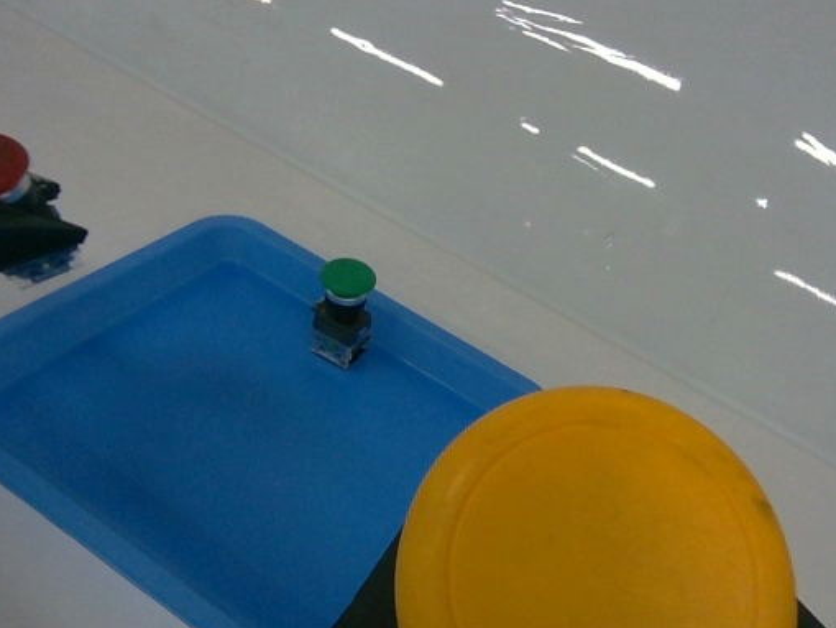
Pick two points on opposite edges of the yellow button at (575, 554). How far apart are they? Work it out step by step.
Actual size ≈ 3.9 cm
Edges: (398, 554), (789, 554)
Size in pixels = 789 - 398 = 391 px
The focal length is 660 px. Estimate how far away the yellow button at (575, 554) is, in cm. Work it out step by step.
Depth = focal length * actual size / size in pixels = 660 * 3.9 / 391 = 6.6 cm
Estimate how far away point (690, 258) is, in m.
0.569
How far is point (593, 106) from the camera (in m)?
0.566
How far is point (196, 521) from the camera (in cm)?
37.0
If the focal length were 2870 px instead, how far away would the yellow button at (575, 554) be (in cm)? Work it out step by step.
Depth = focal length * actual size / size in pixels = 2870 * 3.9 / 391 = 28.6 cm
